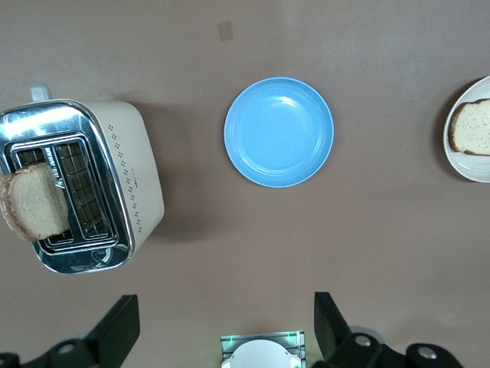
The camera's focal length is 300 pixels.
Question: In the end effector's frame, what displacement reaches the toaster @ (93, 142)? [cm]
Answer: Move the gripper 19.3 cm left, 10.1 cm up and 23.2 cm forward.

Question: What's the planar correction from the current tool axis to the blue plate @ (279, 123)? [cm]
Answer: You'd move 6.9 cm right and 14.6 cm up.

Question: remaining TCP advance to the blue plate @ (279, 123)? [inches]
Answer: Looks like 15.5 in.

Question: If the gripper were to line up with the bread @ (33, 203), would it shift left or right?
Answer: left

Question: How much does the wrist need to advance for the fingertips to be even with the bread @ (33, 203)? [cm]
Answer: About 22.6 cm along the axis.

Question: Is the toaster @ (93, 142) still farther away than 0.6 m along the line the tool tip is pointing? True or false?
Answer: False

